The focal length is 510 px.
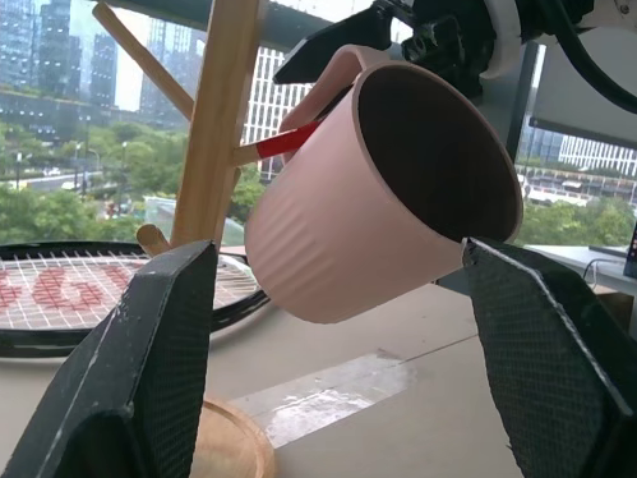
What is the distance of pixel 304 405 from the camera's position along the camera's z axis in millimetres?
357

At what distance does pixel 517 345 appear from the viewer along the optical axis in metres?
0.080

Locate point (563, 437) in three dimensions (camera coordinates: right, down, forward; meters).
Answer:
(0.032, 0.026, 0.068)

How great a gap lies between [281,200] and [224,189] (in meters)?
0.033

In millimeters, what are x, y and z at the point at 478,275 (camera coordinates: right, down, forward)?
(30, 7, 96)

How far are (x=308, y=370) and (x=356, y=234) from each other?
0.266 m

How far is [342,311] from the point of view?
0.671 feet

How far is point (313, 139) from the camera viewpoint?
195mm

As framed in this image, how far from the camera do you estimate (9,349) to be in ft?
1.100

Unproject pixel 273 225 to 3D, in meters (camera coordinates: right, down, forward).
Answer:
(-0.017, -0.005, 0.193)

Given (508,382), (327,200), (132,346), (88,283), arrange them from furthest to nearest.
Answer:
1. (88,283)
2. (327,200)
3. (508,382)
4. (132,346)

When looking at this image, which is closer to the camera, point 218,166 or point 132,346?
point 132,346

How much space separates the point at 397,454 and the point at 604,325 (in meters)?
0.278

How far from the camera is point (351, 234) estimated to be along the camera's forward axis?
16.9cm

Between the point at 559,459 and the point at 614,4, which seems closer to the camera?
the point at 559,459

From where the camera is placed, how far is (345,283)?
0.609ft

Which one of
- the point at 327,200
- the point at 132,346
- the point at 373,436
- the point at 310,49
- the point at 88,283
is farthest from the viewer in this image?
the point at 88,283

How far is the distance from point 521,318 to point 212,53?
0.524 ft

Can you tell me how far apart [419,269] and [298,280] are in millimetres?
48

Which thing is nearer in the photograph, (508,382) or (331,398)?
(508,382)

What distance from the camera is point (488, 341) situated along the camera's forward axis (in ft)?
0.306

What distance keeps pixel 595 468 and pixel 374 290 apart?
0.125m

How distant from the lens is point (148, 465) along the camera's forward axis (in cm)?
6.3
